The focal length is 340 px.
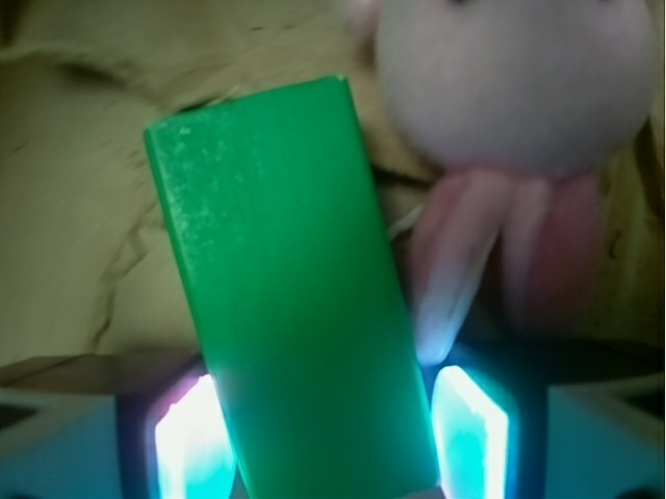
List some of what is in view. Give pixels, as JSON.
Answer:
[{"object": "green block", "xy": [292, 313]}, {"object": "pink plush bunny", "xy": [510, 94]}]

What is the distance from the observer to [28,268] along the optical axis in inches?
3.31

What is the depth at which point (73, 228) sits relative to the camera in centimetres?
8.4

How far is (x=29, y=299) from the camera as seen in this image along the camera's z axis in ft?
0.275

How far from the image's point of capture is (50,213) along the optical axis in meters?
0.084

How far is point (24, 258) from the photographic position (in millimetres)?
84
